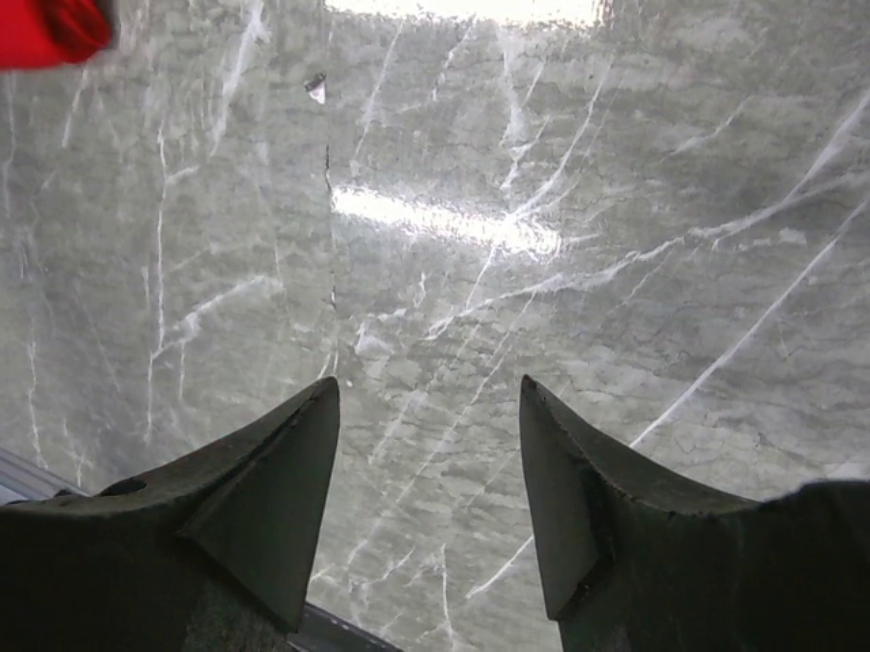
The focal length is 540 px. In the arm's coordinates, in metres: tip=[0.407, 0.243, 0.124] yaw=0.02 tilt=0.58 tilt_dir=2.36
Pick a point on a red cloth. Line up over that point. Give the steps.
Red cloth: at (44, 33)
Spot straight below the gripper: (535, 265)
Offset right in the image ≈ -0.238 m
Offset up in the image ≈ 0.094 m
Image right, in the arm's axes = (cos(yaw), sin(yaw)) = (cos(0.02), sin(0.02)) = (1.000, 0.020)
Image up, in the arm's axes = (-sin(yaw), cos(yaw)) = (-0.020, 1.000)
Move = offset right · image right + offset up · image up = -0.238 · (1.000, 0.020) + 0.094 · (-0.020, 1.000) = (-0.240, 0.089) m
Goal = tip + move = (0.407, 0.243) + (-0.240, 0.089) = (0.167, 0.332) m
Length of the move = √((-0.240)² + 0.089²) = 0.256 m
Lined up before moving (within 0.02 m)? 0.256 ≥ 0.02, so no
